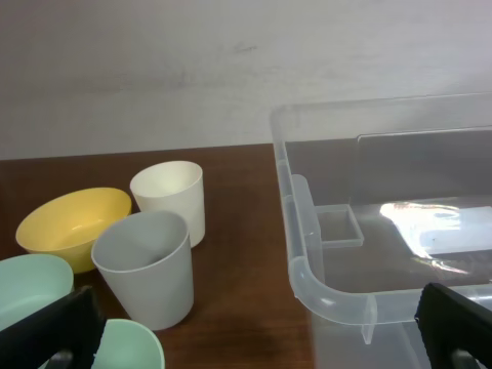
If this photo were flipped top-to-bottom, on which side of centre would the yellow bowl near (60,230) be: right or left? left
To push the cup off the nearer of the photo's left and right edges, which side of it do I poke, right or left? right
After a top-bottom mirror of this image, would the cup sit in the left or right half? left
